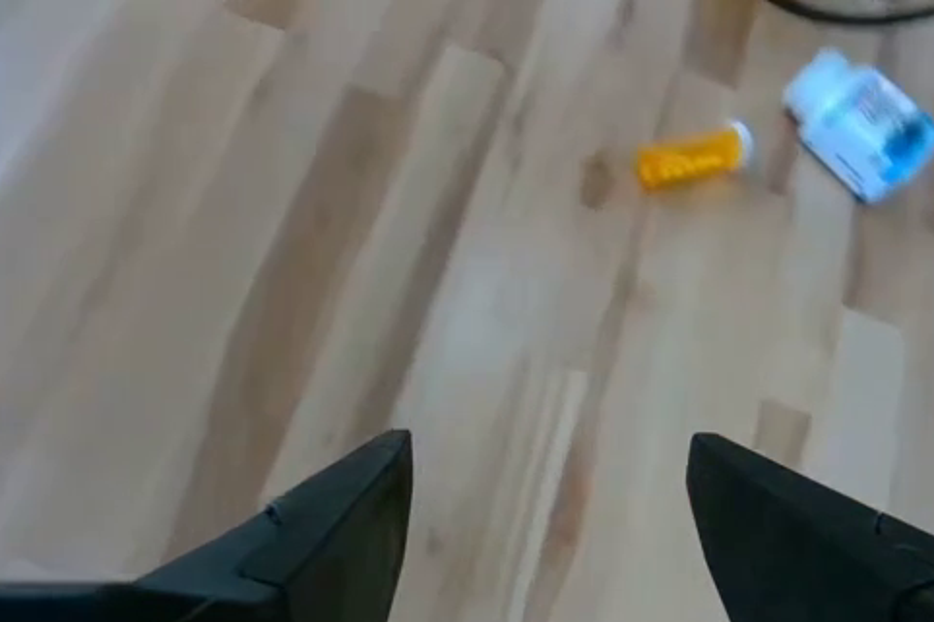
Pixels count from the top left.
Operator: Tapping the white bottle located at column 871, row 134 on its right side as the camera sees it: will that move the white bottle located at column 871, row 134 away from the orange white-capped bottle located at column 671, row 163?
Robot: No
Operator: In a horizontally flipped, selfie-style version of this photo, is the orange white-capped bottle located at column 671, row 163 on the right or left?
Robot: Left
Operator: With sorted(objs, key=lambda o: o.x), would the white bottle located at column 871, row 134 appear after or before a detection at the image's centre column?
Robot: After
